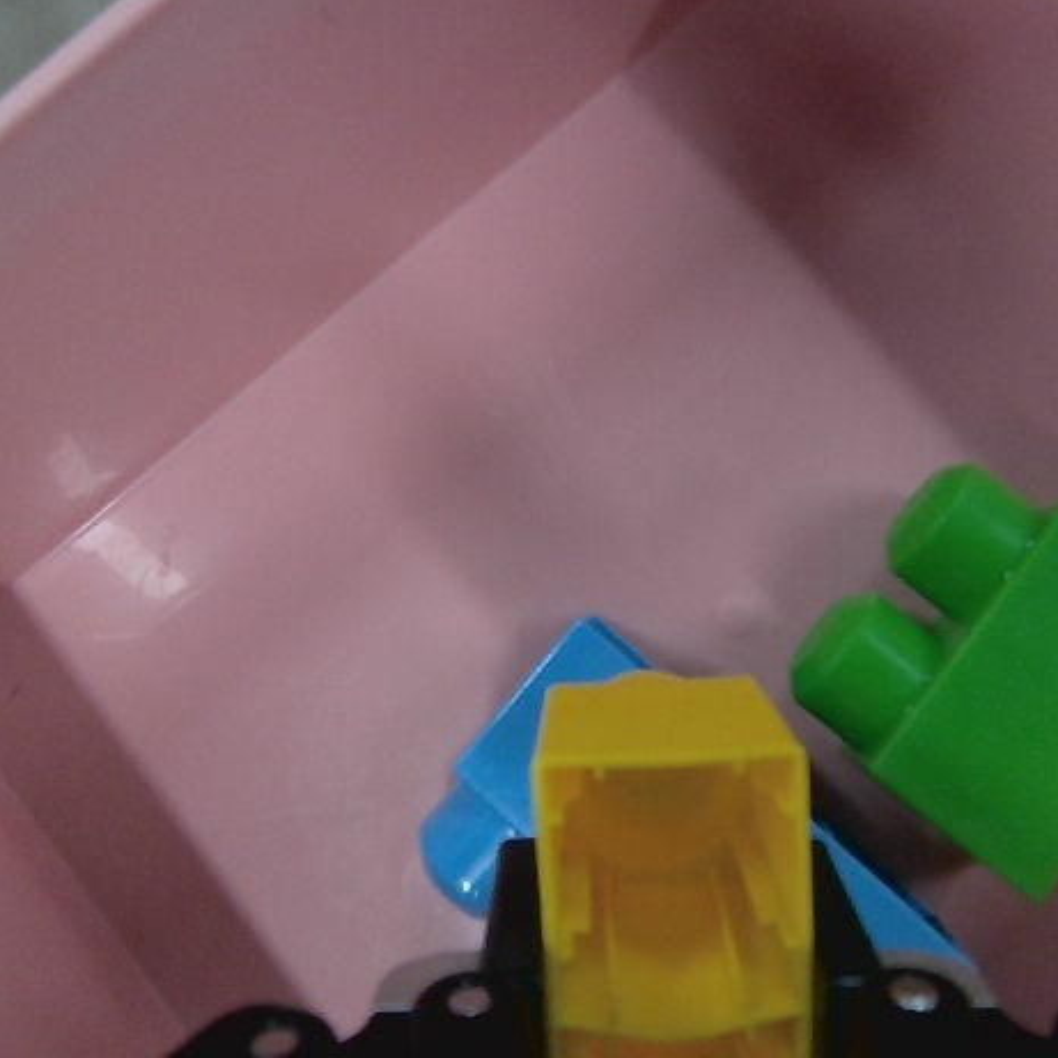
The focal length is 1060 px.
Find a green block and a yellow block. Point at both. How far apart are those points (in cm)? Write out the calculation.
Green block: pixel (1010, 714), depth ≈ 20.0 cm
Yellow block: pixel (668, 781), depth ≈ 14.1 cm
Difference across the image ≈ 6.9 cm
Depth difference = 20.0 − 14.1 = 5.9 cm
Distance = √(difference across the image² + depth difference²) = √(6.9² + 5.9²) = 9.1 cm
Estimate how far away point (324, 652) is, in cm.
24.2
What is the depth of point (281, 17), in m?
0.162
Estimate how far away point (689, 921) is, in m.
0.139
